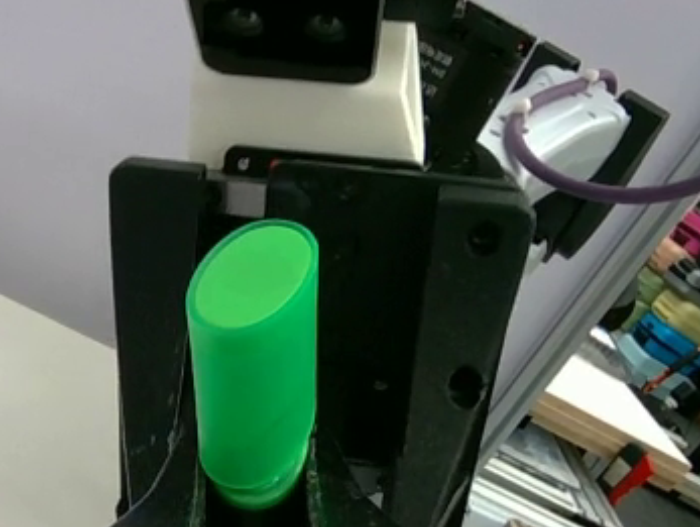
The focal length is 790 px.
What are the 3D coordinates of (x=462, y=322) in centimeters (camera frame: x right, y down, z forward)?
(2.5, 1.3, 17.8)

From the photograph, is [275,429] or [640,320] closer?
[275,429]

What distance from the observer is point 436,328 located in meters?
0.178

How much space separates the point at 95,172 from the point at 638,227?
54.2 cm

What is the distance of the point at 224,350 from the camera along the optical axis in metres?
0.104

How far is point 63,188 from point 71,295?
117 mm

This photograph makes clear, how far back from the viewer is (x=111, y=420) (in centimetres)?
67.9

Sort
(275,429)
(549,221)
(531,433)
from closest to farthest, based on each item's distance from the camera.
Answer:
(275,429)
(549,221)
(531,433)

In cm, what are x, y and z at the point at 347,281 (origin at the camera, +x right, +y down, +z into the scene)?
(-0.1, 0.4, 18.7)

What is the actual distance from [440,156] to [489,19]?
4.2 centimetres

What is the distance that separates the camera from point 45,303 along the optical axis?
0.829m

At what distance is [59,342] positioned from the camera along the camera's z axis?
2.438 feet

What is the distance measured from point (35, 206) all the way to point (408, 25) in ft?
2.272

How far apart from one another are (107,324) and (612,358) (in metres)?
1.056

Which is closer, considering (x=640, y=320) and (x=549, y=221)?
(x=549, y=221)

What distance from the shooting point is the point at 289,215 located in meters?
0.186

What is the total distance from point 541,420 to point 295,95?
1.039 m

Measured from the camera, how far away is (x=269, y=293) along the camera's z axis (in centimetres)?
10.6

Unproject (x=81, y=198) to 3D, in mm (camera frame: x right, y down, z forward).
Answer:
(-274, -66, 795)

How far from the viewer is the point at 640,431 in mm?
1214

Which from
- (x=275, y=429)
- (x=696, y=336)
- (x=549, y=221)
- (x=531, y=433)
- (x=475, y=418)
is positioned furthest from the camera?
(x=696, y=336)

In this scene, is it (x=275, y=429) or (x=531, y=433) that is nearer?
(x=275, y=429)

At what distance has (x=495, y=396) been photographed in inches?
35.26
